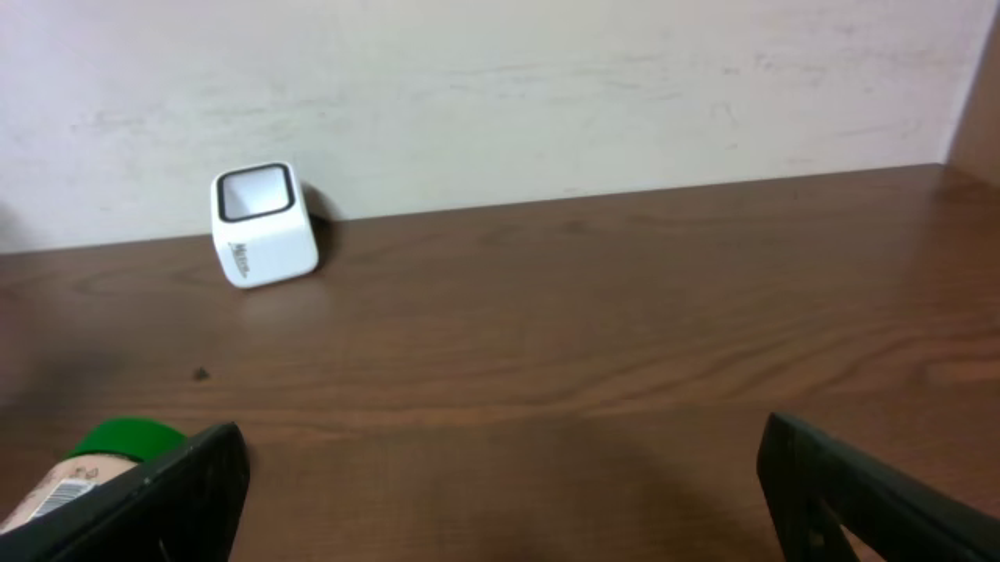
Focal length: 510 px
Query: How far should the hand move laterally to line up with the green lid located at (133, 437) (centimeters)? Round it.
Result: 18 centimeters left.
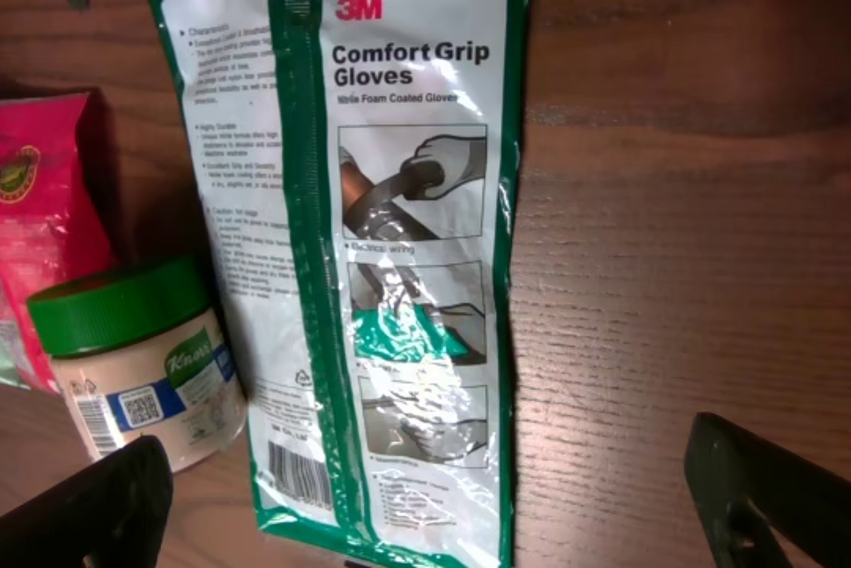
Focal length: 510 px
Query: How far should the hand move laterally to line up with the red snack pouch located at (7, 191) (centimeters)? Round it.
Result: 18 centimeters left.
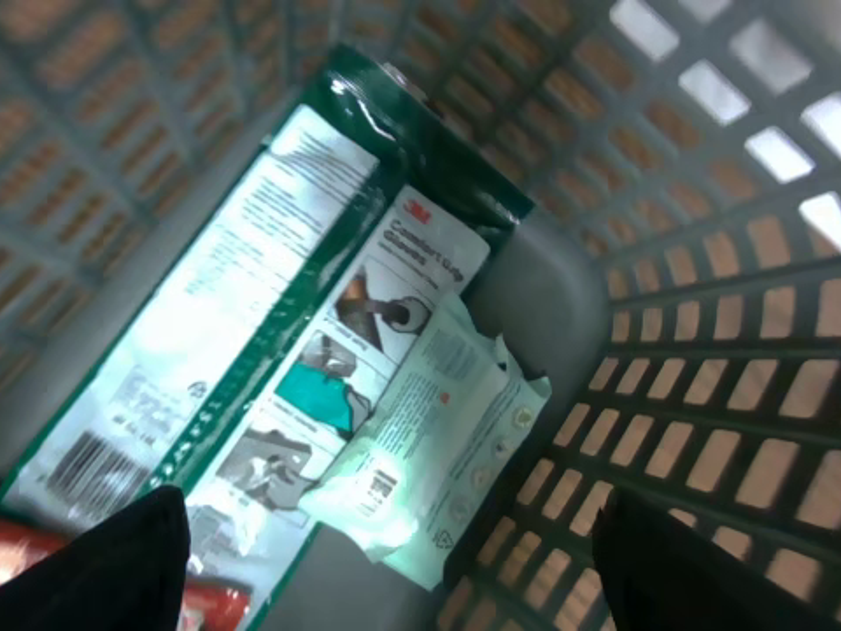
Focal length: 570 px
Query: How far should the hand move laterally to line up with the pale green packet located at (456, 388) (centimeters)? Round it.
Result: 3 centimeters right.
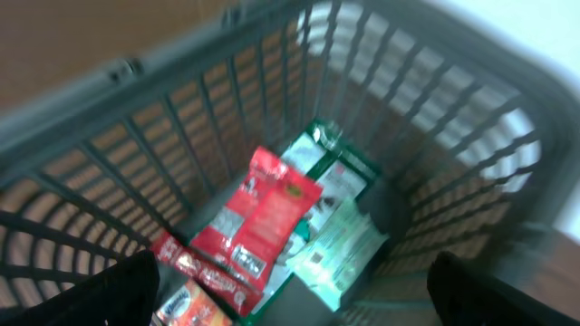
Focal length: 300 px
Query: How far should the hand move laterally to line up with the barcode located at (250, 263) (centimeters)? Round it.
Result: 5 centimeters left.
